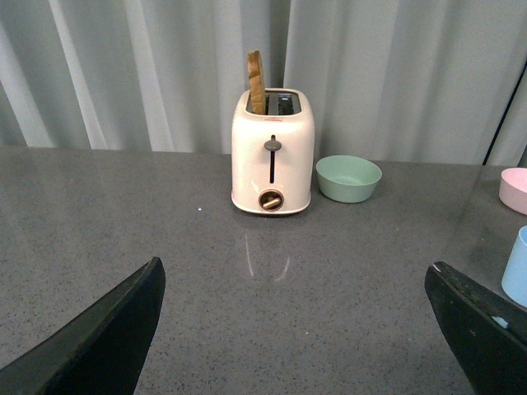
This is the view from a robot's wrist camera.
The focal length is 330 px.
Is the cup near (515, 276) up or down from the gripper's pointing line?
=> down
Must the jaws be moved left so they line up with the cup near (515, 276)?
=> no
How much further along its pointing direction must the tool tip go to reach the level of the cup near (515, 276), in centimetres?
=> roughly 22.5cm
